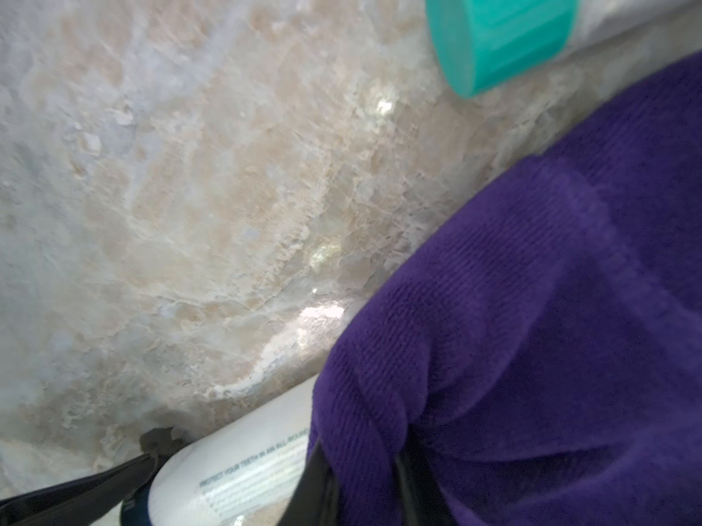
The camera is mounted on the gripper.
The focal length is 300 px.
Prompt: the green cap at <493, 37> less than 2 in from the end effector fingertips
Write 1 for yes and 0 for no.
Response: 0

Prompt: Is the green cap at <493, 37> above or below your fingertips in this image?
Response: above

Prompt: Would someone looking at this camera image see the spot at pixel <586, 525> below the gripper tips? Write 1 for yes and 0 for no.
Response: 1

